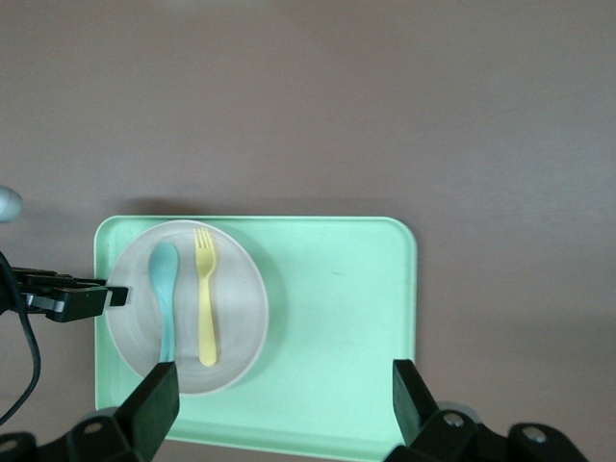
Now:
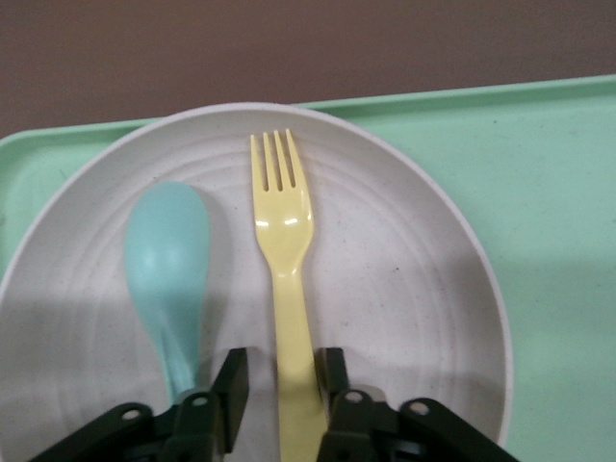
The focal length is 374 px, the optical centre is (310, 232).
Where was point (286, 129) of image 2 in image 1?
[205, 227]
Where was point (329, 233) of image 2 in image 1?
[222, 265]
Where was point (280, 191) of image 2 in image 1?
[204, 248]
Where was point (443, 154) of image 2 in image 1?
[269, 238]
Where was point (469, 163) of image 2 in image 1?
[279, 243]
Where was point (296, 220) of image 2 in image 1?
[208, 260]
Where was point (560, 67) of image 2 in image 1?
[323, 205]
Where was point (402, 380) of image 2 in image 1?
[244, 323]
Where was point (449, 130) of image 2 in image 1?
[273, 228]
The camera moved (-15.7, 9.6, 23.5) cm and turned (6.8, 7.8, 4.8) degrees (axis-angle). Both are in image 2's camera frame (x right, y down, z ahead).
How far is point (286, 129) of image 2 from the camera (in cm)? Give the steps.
Same point in image 1: (205, 227)
Lens distortion: small
With the camera's turn undone = (205, 227) rotated by (-6.8, -7.8, -4.8) degrees = (148, 284)
Parallax in y = 284 - 129 = 155 px
Pixels from centre = 284 - 232 = 52 px
Depth = (focal length · move down - pixels from centre · move ahead) / parallax = (374 · 9.6 - 52 · 23.5) / 155 = (3590.4 - 1222) / 155 = 2368.4 / 155 = 15.3 cm
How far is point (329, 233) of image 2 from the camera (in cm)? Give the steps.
Same point in image 1: (222, 265)
Lens distortion: small
With the camera's turn undone = (222, 265) rotated by (-6.8, -7.8, -4.8) degrees = (169, 323)
Parallax in x = 169 - 329 = -160 px
Pixels from centre = 169 - 310 = -141 px
Depth = (focal length · move right - pixels from centre · move ahead) / parallax = (374 · (-15.7) - (-141) · 23.5) / (-160) = (-5871.8 - (-3313.5)) / (-160) = -2558.3 / (-160) = 16.0 cm
